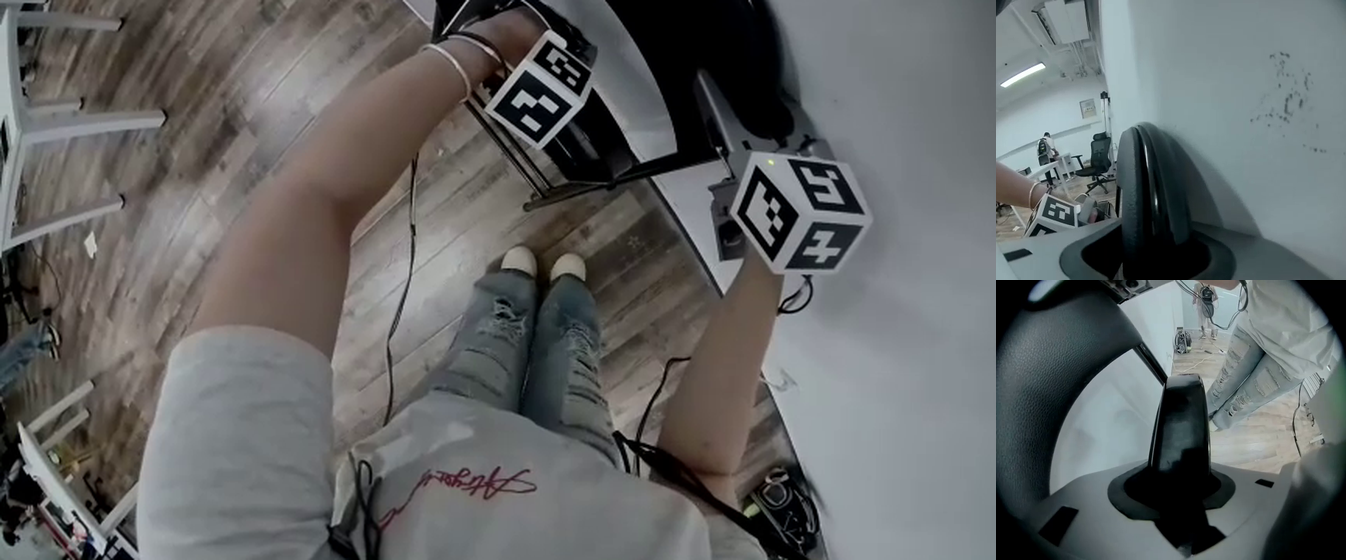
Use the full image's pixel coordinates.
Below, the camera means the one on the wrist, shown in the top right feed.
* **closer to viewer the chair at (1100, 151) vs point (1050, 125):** chair at (1100, 151)
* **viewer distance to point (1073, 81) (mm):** 2921
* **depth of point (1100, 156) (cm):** 210.2
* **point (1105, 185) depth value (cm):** 204.0
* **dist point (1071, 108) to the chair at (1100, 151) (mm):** 2325
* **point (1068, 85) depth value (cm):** 284.7
